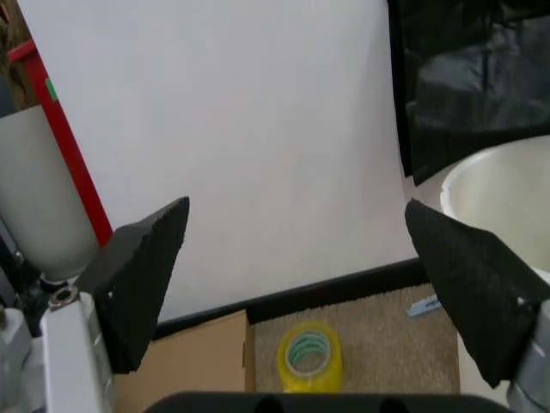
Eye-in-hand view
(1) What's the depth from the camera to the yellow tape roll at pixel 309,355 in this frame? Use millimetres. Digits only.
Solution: 557
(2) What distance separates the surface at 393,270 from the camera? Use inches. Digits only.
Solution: 24.3
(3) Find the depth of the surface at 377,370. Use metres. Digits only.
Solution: 0.511
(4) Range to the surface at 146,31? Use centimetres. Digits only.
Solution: 47.7
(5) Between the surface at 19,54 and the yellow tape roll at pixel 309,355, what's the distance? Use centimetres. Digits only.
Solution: 83.1
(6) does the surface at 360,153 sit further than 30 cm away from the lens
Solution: Yes
